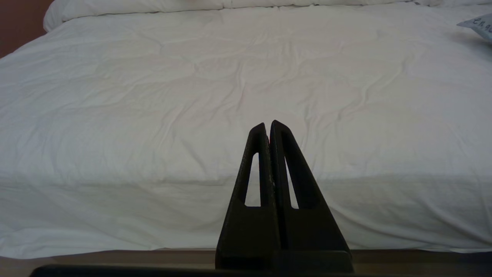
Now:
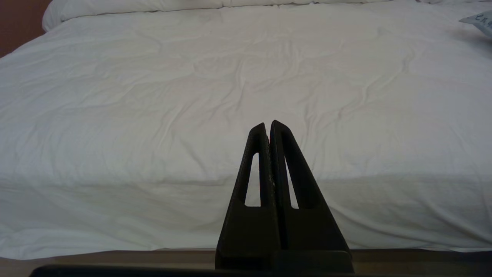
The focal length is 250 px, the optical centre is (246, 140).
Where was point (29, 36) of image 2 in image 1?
[29, 37]
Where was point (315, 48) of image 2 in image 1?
[315, 49]
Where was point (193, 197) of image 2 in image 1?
[193, 197]
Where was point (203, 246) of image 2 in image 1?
[203, 246]
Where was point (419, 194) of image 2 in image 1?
[418, 195]
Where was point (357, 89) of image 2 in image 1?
[357, 90]
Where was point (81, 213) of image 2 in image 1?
[81, 213]
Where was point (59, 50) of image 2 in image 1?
[60, 51]
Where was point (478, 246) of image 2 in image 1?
[477, 247]
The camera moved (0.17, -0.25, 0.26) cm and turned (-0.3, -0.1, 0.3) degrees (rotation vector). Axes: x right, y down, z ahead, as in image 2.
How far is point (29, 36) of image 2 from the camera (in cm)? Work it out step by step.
Match in image 1: (29, 37)
Lens distortion: small
Without the rotation = (29, 37) rotated by (0.3, 0.1, -0.3) degrees = (29, 37)
Disparity in y = 37 - 36 = 1 px, too small to triangulate
Estimated depth ~ 174.4 cm
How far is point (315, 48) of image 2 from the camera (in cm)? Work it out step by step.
Match in image 1: (315, 49)
Lens distortion: small
Without the rotation = (315, 49) rotated by (0.3, 0.1, -0.3) degrees = (315, 47)
Disparity in y = 47 - 48 = -1 px, too small to triangulate
Estimated depth ~ 79.7 cm
